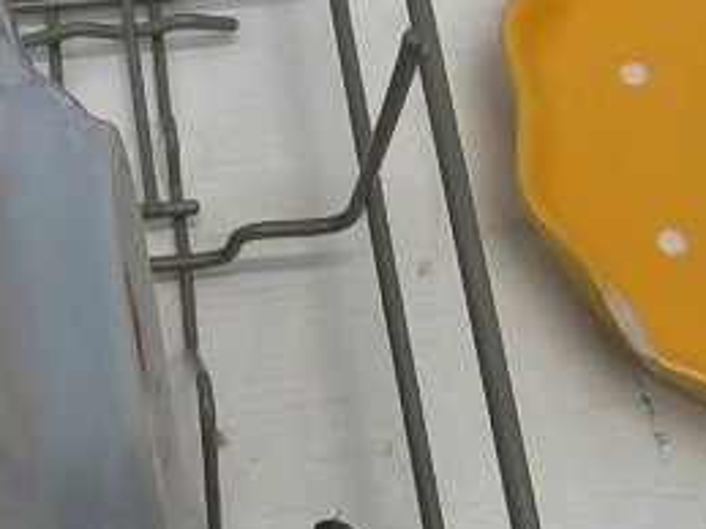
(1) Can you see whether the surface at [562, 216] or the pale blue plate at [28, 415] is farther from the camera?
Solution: the surface at [562, 216]
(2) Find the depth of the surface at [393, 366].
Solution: ~27.6 centimetres
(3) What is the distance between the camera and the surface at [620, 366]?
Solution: ~28.7 centimetres
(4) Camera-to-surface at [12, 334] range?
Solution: ~12.0 centimetres
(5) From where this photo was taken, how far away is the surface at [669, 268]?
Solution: ~29.2 centimetres
